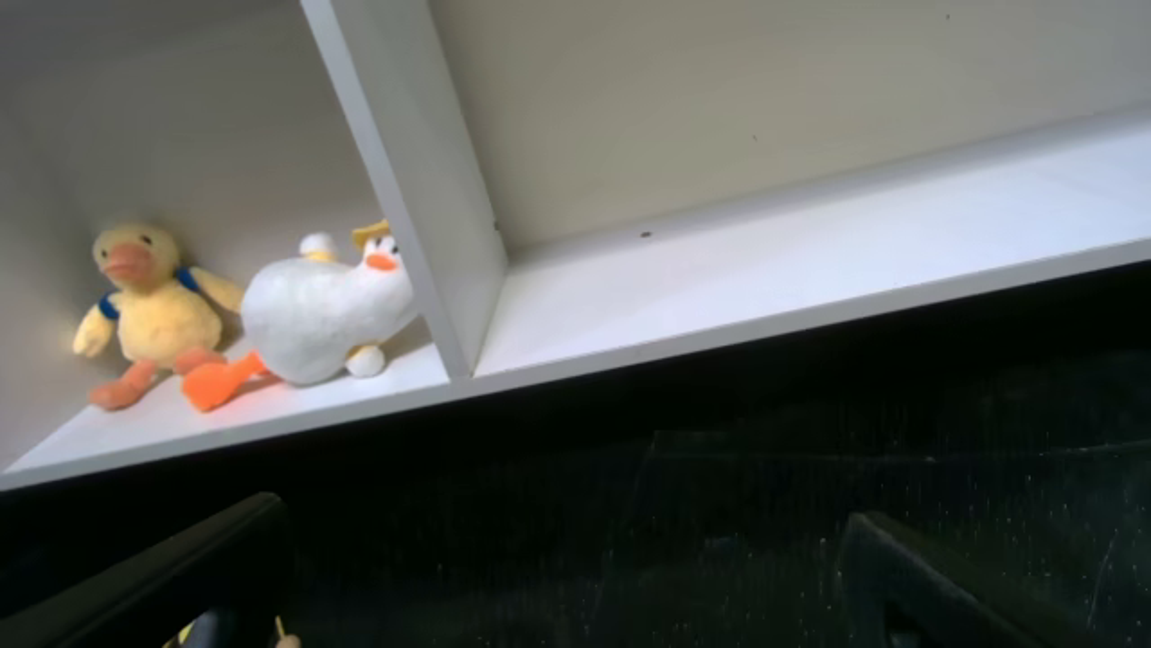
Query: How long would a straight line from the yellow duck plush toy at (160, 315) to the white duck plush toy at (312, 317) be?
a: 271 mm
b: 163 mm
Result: b
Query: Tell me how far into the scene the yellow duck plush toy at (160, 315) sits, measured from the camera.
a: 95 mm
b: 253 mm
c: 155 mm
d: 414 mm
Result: d
